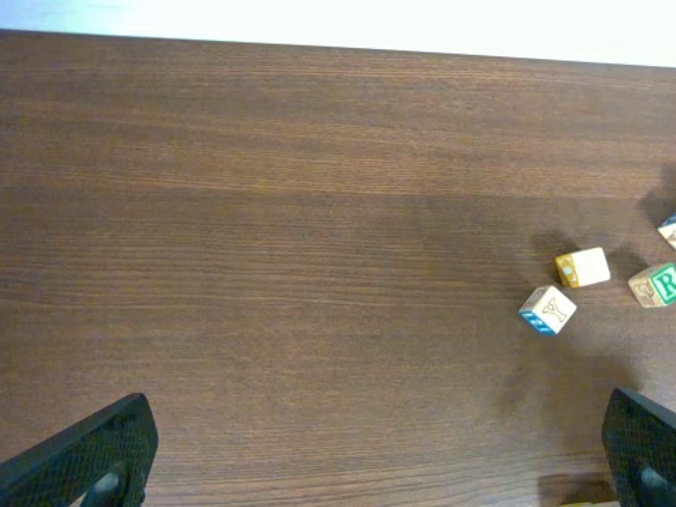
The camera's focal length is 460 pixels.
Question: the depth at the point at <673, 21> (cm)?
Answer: It's 39.2 centimetres away.

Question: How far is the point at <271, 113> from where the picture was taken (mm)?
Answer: It's 439 millimetres away.

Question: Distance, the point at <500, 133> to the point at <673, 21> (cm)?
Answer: approx 18.4 centimetres

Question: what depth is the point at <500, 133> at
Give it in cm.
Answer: That's 43.9 centimetres.

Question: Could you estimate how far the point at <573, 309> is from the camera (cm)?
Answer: Estimated at 37.8 centimetres.

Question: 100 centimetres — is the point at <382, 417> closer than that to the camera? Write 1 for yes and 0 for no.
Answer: 1

